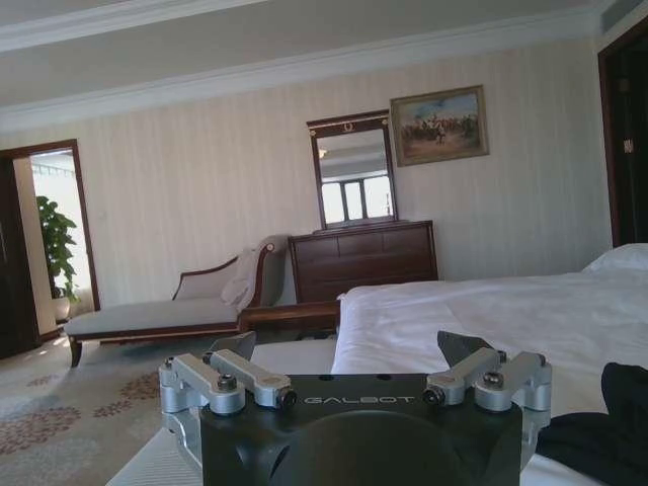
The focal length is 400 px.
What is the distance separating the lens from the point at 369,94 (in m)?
3.579

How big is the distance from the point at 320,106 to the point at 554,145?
2.075 m

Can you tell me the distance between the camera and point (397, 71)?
3.535 m

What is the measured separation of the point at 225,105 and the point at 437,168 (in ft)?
6.725

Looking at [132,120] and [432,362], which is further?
[132,120]

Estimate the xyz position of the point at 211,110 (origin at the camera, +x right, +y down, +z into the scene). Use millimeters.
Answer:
(-1069, -1310, 3753)

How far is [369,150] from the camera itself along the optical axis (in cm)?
356.9

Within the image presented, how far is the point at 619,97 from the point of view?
10.449 ft

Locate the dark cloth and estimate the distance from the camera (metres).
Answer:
(601, 431), 0.425 metres

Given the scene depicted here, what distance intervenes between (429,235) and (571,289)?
1881 mm

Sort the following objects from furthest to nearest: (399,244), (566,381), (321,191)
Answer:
(321,191) > (399,244) > (566,381)

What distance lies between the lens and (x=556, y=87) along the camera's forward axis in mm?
3381

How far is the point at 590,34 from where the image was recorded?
3.321m

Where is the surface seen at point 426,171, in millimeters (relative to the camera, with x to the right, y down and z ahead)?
(916, -697, 3564)

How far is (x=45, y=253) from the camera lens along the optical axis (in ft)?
14.978

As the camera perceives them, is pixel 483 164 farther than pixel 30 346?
No

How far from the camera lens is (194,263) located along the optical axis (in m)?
3.870

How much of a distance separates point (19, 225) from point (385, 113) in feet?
12.527
